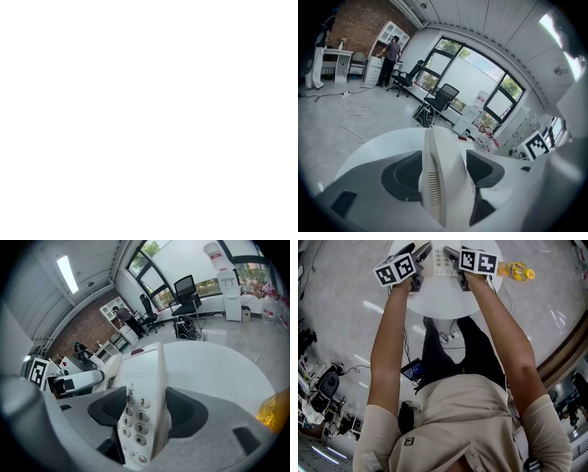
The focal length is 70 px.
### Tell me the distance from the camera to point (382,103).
1.12 meters.

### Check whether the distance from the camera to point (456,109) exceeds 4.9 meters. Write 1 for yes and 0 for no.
0

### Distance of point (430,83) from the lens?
2.37 meters.

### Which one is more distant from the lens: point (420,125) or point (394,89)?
Point (394,89).

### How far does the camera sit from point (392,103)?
1.34 meters.

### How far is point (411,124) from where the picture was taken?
1.20 meters.

